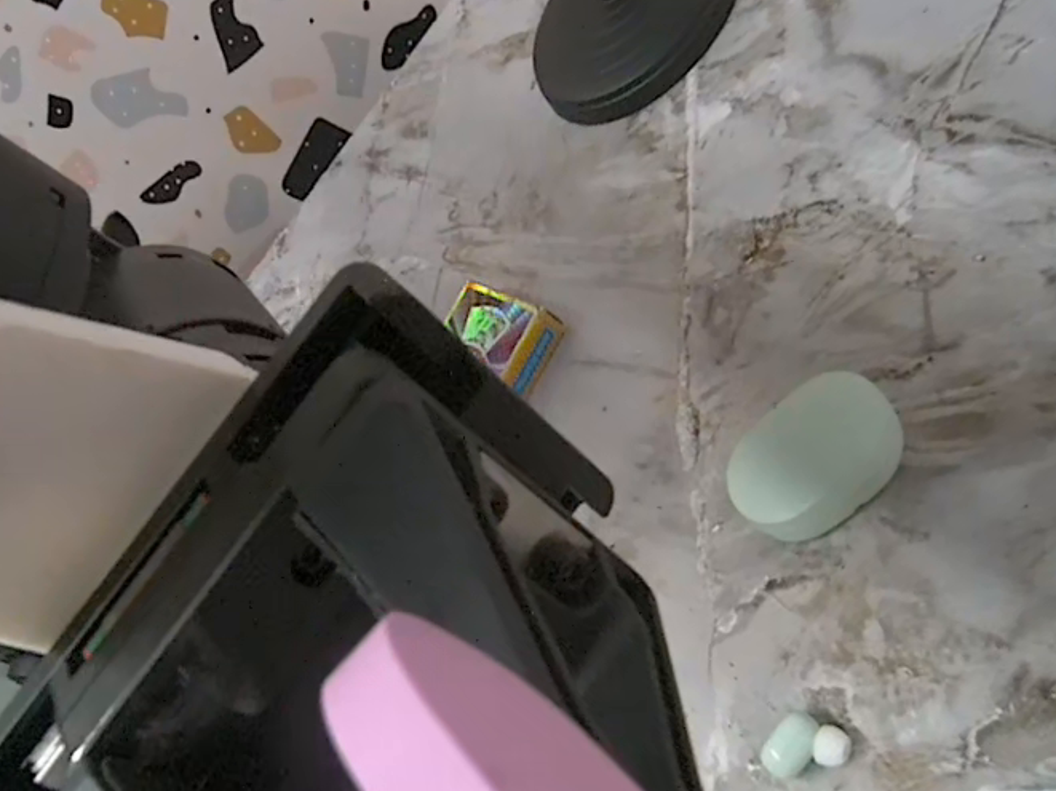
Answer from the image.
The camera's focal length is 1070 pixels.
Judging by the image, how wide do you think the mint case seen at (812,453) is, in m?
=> roughly 0.059 m
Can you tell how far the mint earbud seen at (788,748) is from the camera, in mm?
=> Looks like 341 mm.
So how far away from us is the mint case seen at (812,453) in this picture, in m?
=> Maybe 0.363 m.
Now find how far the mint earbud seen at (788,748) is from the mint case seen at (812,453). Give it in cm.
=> Roughly 9.3 cm.
